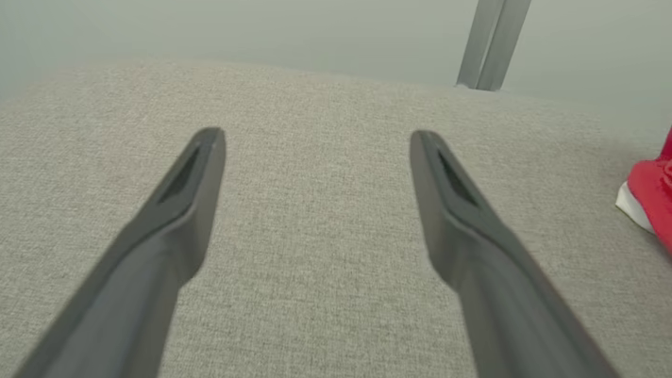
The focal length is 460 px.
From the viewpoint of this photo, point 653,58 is 73 cm away.
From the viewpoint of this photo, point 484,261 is 8 cm away.
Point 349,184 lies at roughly 32 cm from the camera.
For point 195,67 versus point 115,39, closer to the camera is point 195,67.
